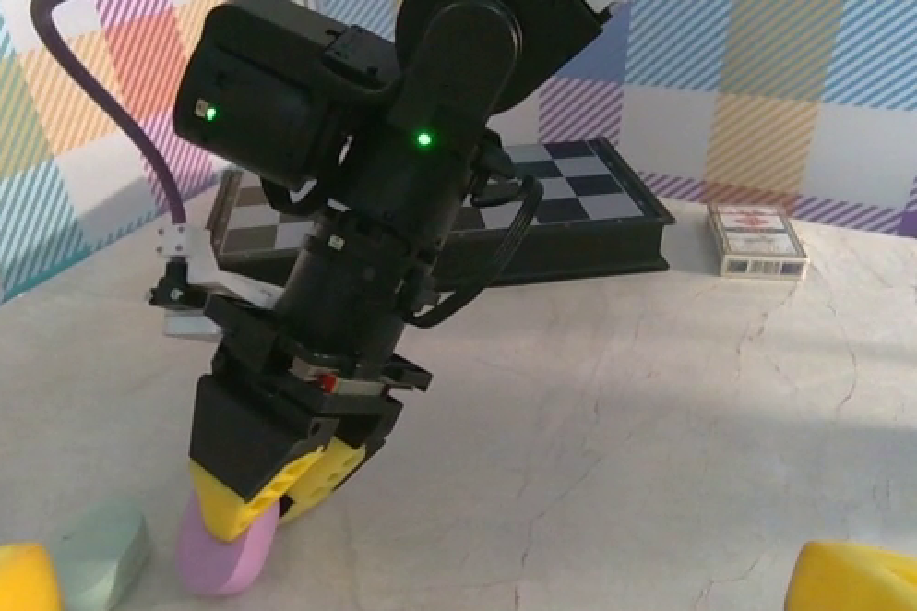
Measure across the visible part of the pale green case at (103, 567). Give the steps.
True size ≈ 4.3 cm
Endpoints: (74, 523), (123, 597)
Size in pixels = √((123 − 74)² + (597 − 523)²) = 89 px
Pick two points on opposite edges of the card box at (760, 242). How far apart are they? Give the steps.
True size ≈ 5.9 cm
Endpoints: (717, 240), (799, 244)
Size in pixels = √((799 − 717)² + (244 − 240)²) = 82 px
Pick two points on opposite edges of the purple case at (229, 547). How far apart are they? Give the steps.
True size ≈ 4.2 cm
Endpoints: (178, 540), (267, 553)
Size in pixels = √((267 − 178)² + (553 − 540)²) = 90 px
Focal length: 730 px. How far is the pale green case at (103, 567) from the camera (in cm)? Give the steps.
Depth = focal length × true size ÷ size in pixels = 730 × 4.3 ÷ 89 = 35.3 cm
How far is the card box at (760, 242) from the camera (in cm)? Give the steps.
Depth = focal length × true size ÷ size in pixels = 730 × 5.9 ÷ 82 = 52.5 cm
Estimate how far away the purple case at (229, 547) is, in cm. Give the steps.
Depth = focal length × true size ÷ size in pixels = 730 × 4.2 ÷ 90 = 34.1 cm
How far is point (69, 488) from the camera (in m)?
0.403
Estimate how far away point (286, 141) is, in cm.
28.9
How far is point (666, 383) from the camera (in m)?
0.447
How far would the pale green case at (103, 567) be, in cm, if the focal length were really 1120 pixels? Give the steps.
Depth = focal length × true size ÷ size in pixels = 1120 × 4.3 ÷ 89 = 54.1 cm
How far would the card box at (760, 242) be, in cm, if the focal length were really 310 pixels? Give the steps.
Depth = focal length × true size ÷ size in pixels = 310 × 5.9 ÷ 82 = 22.3 cm
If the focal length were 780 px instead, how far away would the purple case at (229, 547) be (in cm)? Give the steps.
Depth = focal length × true size ÷ size in pixels = 780 × 4.2 ÷ 90 = 36.4 cm
